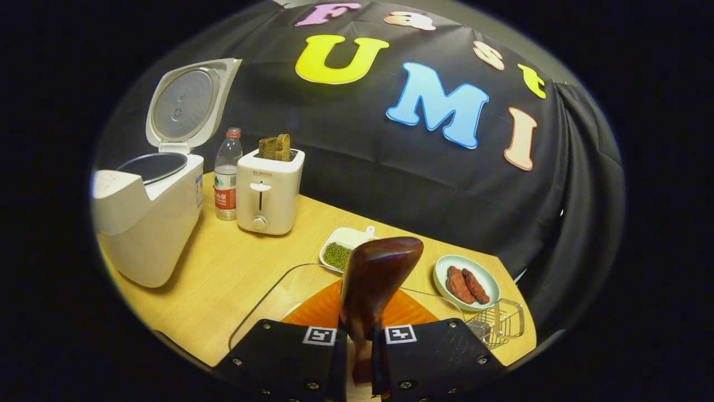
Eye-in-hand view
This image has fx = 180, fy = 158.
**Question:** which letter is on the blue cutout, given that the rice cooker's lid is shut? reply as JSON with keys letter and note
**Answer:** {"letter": "M", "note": "the rice cooker's lid is actually open"}

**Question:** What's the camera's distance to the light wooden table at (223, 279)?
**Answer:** 20.0 centimetres from the camera.

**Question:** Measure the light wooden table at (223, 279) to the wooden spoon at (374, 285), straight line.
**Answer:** About 27.7 centimetres, straight-line.

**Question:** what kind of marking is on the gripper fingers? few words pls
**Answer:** black and white square fiducial tags

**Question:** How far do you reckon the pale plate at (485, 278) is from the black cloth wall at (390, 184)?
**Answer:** I get 44.6 centimetres.

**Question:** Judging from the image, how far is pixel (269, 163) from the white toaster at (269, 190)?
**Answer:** Best guess: 5.2 centimetres.

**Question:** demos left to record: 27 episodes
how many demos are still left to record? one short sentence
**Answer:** There are 27 episodes left to record.

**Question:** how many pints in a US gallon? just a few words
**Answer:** 8 pints

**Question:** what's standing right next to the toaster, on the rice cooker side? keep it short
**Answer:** a clear plastic bottle

